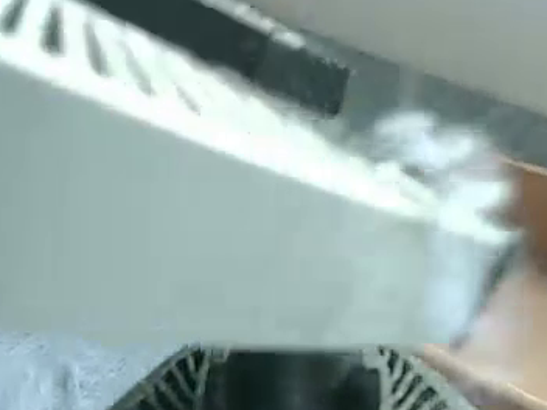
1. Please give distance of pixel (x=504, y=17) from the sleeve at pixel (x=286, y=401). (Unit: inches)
about 18.3 inches
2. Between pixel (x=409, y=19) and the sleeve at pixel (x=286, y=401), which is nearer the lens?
the sleeve at pixel (x=286, y=401)
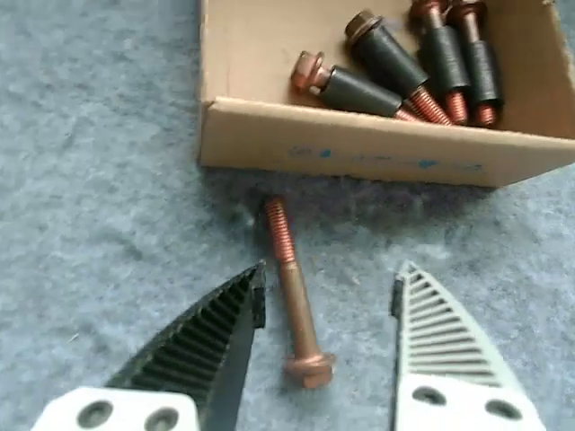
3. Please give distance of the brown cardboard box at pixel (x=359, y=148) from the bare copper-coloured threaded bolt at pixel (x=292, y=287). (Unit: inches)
about 2.3 inches
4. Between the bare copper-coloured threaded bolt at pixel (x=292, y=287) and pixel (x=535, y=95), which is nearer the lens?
the bare copper-coloured threaded bolt at pixel (x=292, y=287)
